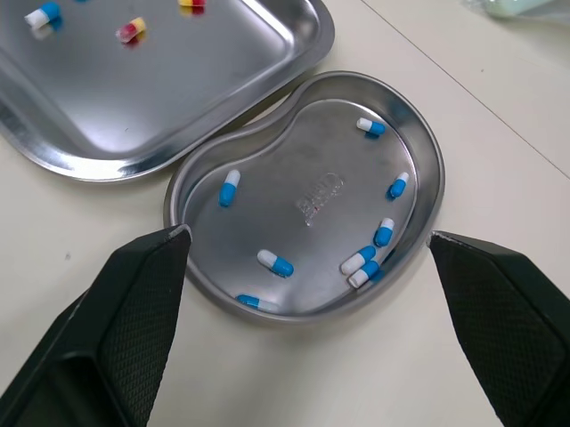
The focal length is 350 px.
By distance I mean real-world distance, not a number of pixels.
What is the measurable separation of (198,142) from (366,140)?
0.372ft

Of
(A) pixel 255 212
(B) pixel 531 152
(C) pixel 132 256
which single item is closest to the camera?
(C) pixel 132 256

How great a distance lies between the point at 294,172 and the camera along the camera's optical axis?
209mm

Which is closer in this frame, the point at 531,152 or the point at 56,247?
the point at 56,247

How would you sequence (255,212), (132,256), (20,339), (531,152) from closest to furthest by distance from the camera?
(132,256) → (20,339) → (255,212) → (531,152)

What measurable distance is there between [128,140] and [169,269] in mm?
133

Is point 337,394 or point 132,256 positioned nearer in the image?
point 132,256

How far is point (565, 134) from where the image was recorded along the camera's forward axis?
0.298 metres

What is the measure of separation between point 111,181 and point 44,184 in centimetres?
4.0

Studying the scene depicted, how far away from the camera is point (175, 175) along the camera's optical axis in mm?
173

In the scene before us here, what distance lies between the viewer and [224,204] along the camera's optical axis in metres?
0.187

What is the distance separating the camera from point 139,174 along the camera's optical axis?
16.4 centimetres

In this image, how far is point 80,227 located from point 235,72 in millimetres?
136

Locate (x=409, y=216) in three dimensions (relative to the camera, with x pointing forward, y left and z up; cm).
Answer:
(20.9, -7.5, -0.1)

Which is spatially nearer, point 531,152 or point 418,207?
point 418,207

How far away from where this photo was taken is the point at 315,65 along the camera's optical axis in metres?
0.221

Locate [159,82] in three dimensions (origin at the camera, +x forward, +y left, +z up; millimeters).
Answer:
(212, 77, 82)

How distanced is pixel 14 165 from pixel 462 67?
33.2 centimetres

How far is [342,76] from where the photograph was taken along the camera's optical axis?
8.92 inches

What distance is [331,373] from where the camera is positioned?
168 millimetres

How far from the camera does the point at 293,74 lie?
21.4 cm

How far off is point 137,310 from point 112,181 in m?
0.114

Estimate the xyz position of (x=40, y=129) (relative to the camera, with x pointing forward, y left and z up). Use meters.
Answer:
(0.166, 0.118, 0.042)
